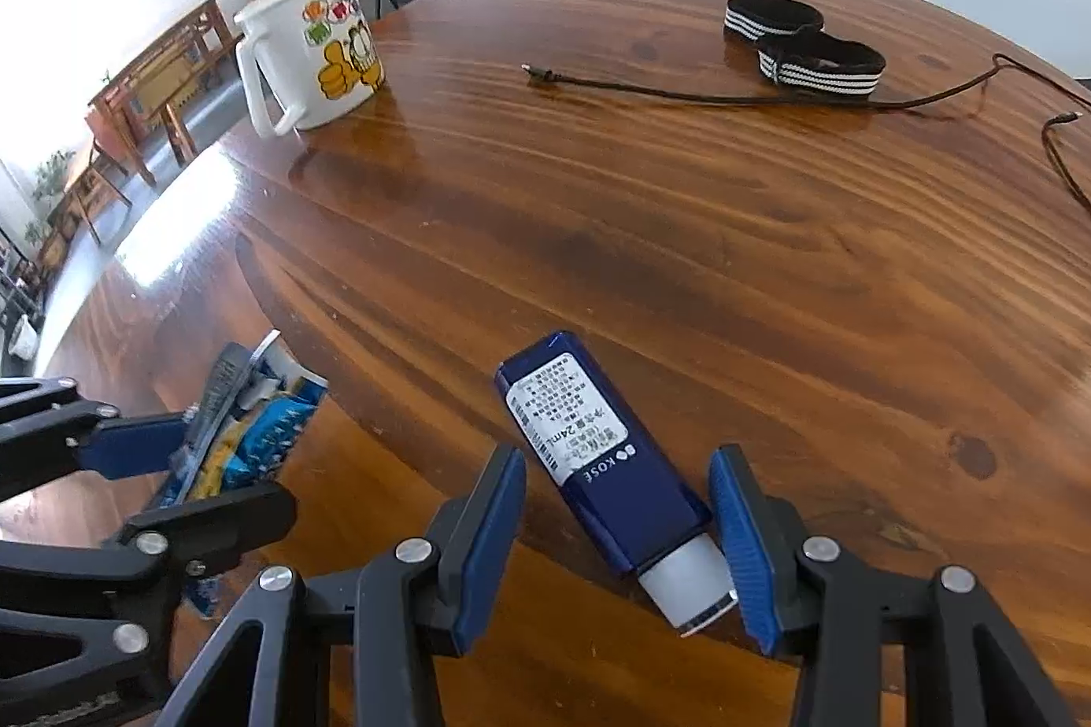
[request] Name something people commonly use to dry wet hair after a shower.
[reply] A towel
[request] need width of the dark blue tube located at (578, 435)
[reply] about 1.0 in
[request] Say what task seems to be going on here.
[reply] Picking up items from a table
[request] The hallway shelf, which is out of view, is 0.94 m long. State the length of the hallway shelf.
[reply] 0.94 m
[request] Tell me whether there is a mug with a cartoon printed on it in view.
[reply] Yes, there is a white mug with a cartoon print on the table.
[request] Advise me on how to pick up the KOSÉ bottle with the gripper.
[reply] Close the two jaws gently across its narrow sides and lift slowly so the smooth surface doesn't slip.
